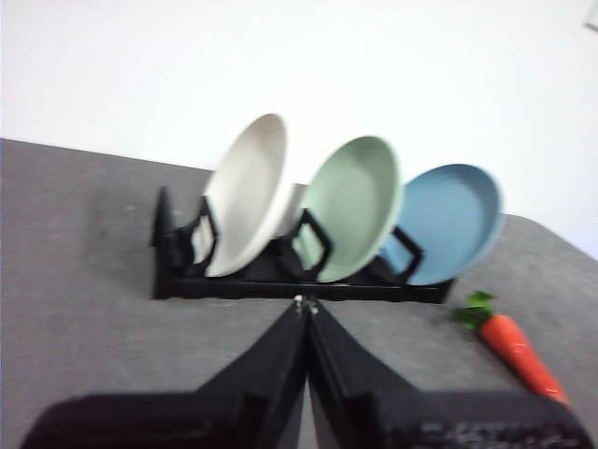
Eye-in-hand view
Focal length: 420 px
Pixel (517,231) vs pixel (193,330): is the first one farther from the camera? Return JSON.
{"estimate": true}
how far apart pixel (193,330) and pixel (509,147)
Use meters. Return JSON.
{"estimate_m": 0.921}
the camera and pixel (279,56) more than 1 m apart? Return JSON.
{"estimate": false}
